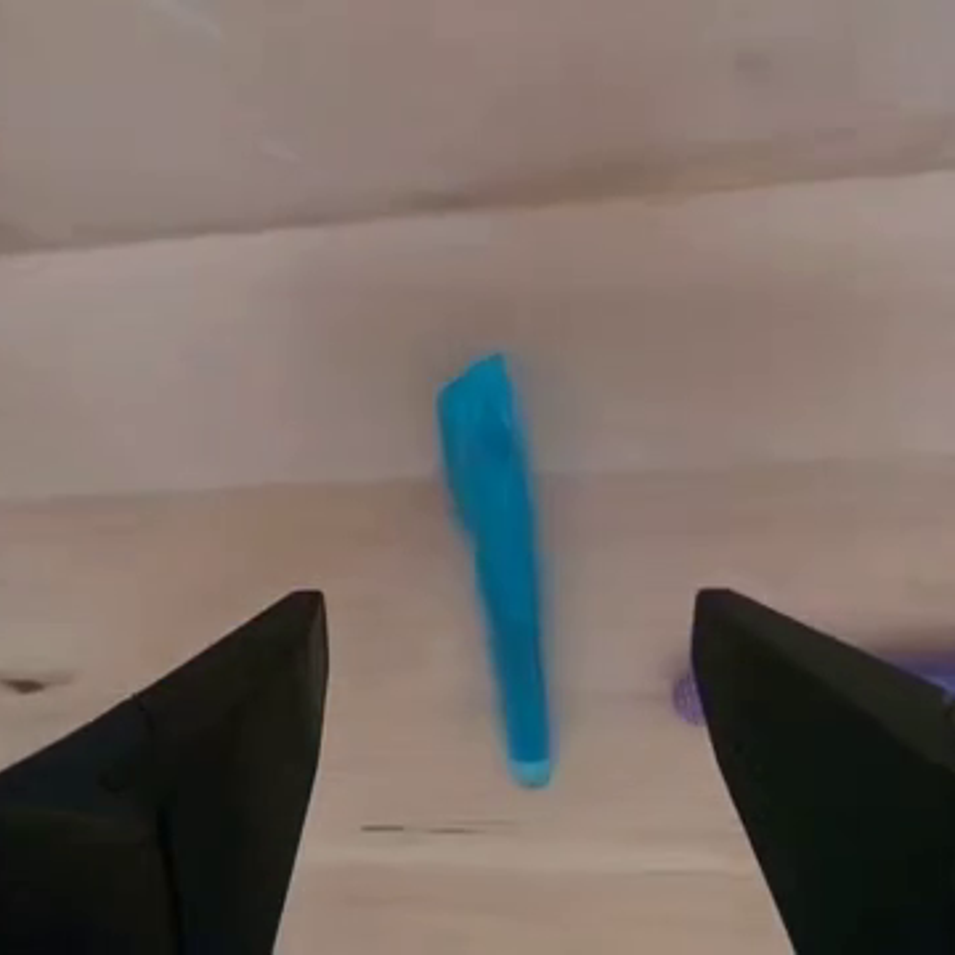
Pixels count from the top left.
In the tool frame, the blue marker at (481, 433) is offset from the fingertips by 0.1 inches to the left, 0.5 inches up and 1.9 inches forward.
